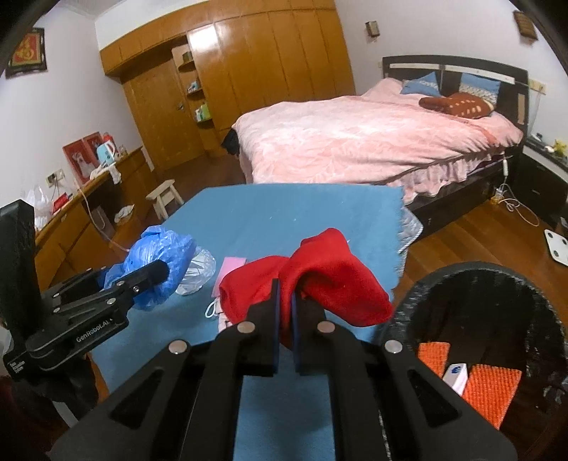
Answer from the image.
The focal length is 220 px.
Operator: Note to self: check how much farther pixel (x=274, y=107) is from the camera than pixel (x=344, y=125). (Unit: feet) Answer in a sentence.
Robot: Pixel (x=274, y=107) is more remote from the camera than pixel (x=344, y=125) by 2.7 feet.
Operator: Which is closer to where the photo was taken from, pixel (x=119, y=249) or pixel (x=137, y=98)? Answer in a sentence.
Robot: When pixel (x=119, y=249) and pixel (x=137, y=98) are compared by distance to the camera, the closer is pixel (x=119, y=249).
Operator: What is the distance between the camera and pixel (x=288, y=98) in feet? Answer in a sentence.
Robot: Pixel (x=288, y=98) has a depth from the camera of 9.1 feet.
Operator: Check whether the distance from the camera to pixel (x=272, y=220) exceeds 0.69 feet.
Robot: Yes
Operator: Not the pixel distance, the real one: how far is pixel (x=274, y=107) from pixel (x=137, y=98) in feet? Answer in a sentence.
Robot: From pixel (x=274, y=107) to pixel (x=137, y=98) it is 9.1 feet.
